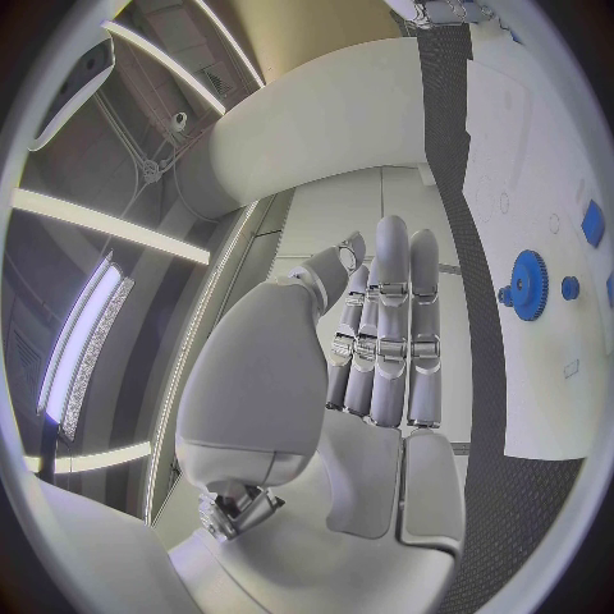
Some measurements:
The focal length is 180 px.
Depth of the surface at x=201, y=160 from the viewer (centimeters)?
It's 125.9 centimeters away.
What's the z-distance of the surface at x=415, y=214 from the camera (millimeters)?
I'd estimate 1157 millimeters.
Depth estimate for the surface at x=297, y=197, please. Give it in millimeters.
Maybe 1713 millimeters.
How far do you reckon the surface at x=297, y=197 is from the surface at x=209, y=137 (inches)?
Just about 40.0 inches.
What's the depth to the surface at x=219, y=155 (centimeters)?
121.5 centimeters.
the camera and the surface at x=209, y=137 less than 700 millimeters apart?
No.
